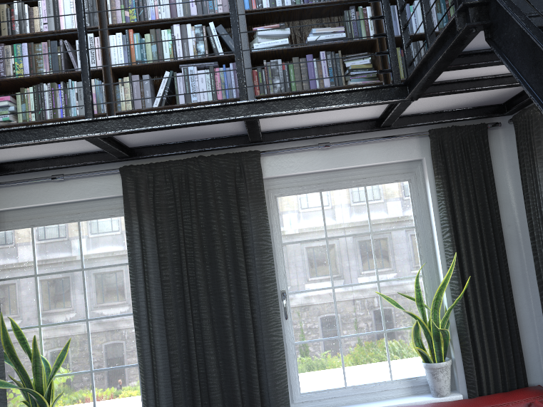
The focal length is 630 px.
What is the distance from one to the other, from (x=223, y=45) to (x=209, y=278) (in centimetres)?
160

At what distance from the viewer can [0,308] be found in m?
4.26

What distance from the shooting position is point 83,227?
14.7ft

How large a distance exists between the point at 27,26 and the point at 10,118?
0.62 meters

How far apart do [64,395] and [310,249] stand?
1916 millimetres

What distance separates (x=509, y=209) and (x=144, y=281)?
251 cm

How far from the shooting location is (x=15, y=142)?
3440 millimetres

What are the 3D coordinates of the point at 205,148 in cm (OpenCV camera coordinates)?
(-44, -37, 427)

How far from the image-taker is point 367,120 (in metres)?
4.27

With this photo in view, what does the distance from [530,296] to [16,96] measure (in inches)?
148

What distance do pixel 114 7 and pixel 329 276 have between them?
7.61 feet

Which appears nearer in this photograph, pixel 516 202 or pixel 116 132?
pixel 116 132

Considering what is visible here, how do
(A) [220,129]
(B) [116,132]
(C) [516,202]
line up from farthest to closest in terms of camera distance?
(C) [516,202] → (A) [220,129] → (B) [116,132]

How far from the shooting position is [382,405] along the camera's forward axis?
4.18 metres

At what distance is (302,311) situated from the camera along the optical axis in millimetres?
4410

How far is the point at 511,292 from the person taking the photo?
4.16 metres

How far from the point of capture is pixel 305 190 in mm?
4438

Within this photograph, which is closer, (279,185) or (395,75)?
(395,75)

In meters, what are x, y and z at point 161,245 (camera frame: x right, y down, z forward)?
(-0.71, 0.27, 4.18)

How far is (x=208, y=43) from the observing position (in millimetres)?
4261

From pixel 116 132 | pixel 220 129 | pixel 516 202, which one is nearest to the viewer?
pixel 116 132

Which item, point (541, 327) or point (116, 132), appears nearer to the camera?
point (116, 132)

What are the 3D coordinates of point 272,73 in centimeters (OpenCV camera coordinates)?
(0, -86, 411)
